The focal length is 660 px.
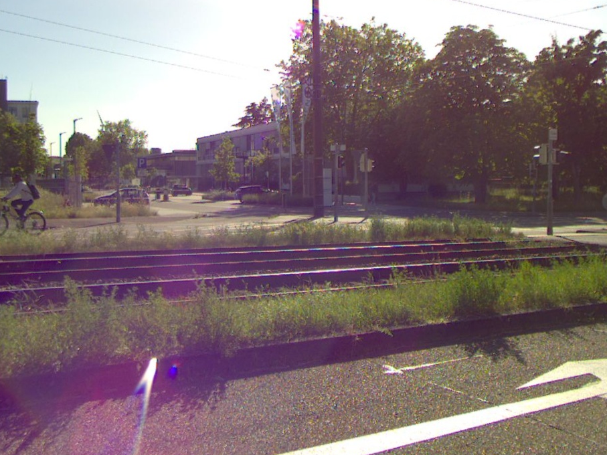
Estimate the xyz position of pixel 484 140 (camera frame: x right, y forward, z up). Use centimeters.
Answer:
(1336, 5032, 634)

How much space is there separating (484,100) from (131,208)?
26024 millimetres

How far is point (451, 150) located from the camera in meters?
45.3

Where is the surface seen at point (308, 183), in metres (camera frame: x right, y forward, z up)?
(0.19, 33.88, 2.23)

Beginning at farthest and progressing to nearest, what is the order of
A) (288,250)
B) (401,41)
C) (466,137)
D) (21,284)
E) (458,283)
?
(401,41) → (466,137) → (288,250) → (21,284) → (458,283)

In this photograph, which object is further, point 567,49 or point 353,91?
point 353,91

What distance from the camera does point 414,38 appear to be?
63213 mm

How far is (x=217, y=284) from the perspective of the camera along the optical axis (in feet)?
30.7

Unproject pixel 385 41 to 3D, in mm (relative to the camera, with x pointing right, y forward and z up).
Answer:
(7452, 60592, 16584)

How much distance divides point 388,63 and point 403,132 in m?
14.9

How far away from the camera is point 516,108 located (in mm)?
45619

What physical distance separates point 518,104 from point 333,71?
18.3 meters

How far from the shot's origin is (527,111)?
4579cm

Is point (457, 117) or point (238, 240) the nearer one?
point (238, 240)

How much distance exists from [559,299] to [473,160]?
137 feet

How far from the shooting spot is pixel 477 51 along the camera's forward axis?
153 ft

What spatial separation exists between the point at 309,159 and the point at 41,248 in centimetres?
2288

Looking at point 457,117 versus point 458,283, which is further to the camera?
point 457,117

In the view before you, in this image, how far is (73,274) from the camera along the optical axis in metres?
9.79

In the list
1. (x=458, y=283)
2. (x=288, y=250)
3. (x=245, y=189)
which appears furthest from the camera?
(x=245, y=189)

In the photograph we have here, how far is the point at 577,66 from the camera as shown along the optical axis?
46.0 meters

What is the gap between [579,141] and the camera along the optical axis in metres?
47.8

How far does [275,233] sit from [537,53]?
36.9 meters
